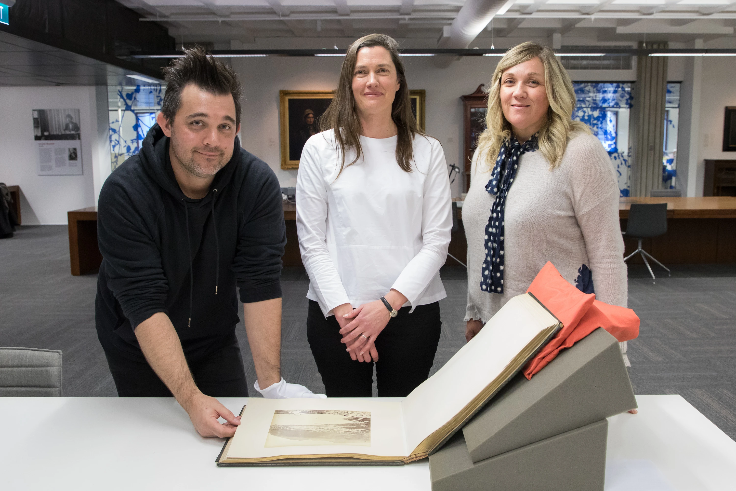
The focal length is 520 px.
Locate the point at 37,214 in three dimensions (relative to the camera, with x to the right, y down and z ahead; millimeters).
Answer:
(-6221, -589, 9836)

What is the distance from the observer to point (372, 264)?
154 centimetres

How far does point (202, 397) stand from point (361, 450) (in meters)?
0.37

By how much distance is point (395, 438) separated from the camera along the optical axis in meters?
0.99

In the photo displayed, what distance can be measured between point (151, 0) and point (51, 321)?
4678 millimetres

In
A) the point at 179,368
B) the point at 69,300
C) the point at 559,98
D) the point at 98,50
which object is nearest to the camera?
the point at 179,368

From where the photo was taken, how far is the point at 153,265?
1258 millimetres

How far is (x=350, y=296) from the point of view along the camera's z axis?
1.55 m

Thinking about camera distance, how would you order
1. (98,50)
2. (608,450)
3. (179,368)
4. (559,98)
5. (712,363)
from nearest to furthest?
1. (608,450)
2. (179,368)
3. (559,98)
4. (712,363)
5. (98,50)

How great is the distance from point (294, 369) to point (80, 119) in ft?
27.7

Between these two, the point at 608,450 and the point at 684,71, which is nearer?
the point at 608,450

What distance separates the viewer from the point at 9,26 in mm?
5211

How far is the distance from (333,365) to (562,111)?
978 mm

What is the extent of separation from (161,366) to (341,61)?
9173 millimetres

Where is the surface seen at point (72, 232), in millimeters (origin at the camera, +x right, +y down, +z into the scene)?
(-3072, -131, 5430)

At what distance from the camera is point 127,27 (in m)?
7.43

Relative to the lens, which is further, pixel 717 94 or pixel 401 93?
pixel 717 94

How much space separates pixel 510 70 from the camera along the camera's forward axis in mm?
1460

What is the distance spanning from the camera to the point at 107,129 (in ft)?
30.0

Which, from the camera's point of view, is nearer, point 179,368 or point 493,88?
point 179,368

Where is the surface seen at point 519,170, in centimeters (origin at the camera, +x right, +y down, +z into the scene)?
(42, -21, 146)

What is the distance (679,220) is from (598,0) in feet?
10.4

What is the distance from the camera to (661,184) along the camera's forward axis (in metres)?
9.21
